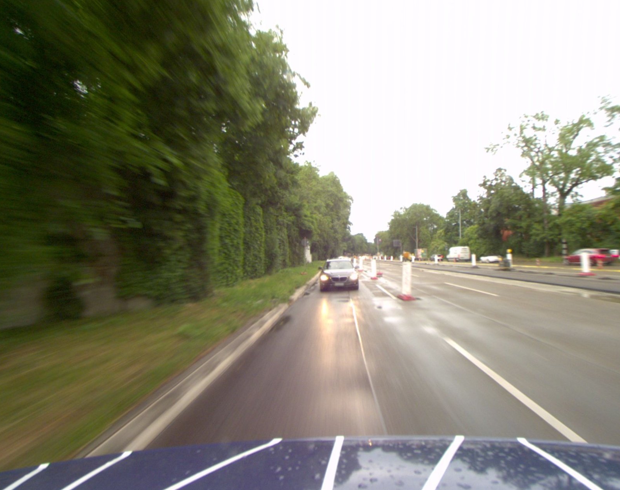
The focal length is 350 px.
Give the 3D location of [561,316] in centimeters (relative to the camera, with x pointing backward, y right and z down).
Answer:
(-818, 624, 178)

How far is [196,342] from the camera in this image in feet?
20.0

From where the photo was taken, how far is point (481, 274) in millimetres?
23916

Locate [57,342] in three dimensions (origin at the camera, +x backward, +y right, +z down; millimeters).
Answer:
(-7070, -4719, 1857)

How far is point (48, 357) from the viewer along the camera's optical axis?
5605 mm

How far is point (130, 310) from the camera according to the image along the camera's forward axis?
961cm

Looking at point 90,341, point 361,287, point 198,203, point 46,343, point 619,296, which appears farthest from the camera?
point 361,287

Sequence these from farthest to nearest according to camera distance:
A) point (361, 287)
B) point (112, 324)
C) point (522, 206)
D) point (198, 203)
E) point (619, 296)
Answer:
point (522, 206), point (361, 287), point (619, 296), point (198, 203), point (112, 324)

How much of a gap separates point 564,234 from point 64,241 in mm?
42133

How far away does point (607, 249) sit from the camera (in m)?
30.4

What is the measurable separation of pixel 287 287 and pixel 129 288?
24.0 feet

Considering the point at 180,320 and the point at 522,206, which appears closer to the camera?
the point at 180,320

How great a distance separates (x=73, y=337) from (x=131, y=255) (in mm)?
2727

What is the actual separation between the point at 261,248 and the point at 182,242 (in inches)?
429

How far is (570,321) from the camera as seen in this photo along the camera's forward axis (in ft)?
25.6

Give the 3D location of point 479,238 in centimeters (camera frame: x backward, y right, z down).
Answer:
(-5933, 2957, -106)

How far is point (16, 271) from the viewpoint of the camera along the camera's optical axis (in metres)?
4.27

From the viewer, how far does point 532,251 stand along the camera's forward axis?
4174 centimetres

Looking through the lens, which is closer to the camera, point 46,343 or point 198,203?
point 46,343

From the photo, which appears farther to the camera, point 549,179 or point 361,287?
point 549,179

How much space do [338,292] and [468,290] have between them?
5870 mm

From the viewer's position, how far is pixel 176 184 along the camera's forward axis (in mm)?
9869

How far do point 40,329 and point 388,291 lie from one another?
478 inches
